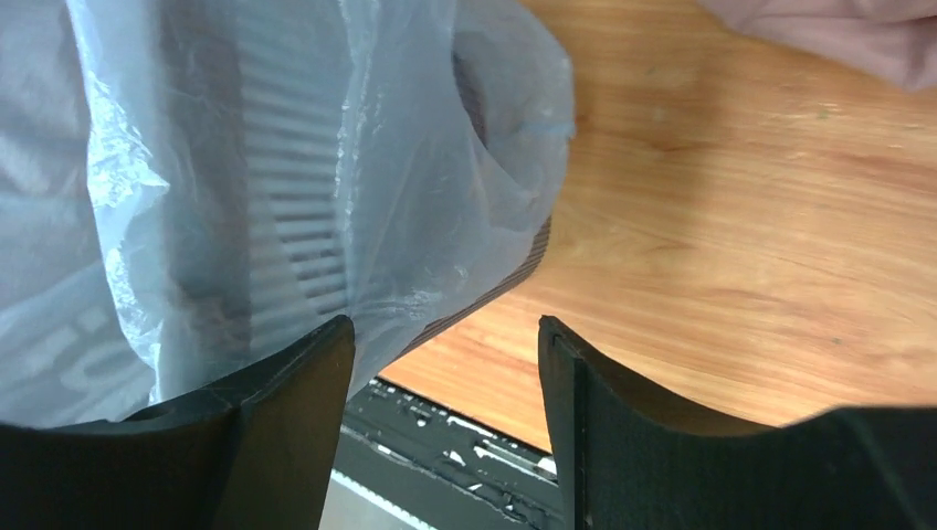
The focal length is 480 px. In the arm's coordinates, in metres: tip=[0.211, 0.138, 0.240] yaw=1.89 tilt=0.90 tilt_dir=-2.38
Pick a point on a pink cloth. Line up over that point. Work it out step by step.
Pink cloth: at (873, 33)
Spot straight below the gripper: (604, 267)
Gap right in the image ≈ 0.134 m
Gap up in the image ≈ 0.120 m
Image right, in the arm's axes = (cos(yaw), sin(yaw)) = (cos(1.89), sin(1.89)) = (-0.314, 0.949)
Image up, in the arm's axes = (-sin(yaw), cos(yaw)) = (-0.949, -0.314)
Move = gap right × image right + gap up × image up = 0.134 × (-0.314, 0.949) + 0.120 × (-0.949, -0.314) = (-0.156, 0.089) m
Goal = tip + move = (0.211, 0.138) + (-0.156, 0.089) = (0.055, 0.227) m
Length of the move = √((-0.156)² + 0.089²) = 0.180 m
Lined up before moving (within 0.02 m)? 0.180 ≥ 0.02, so no
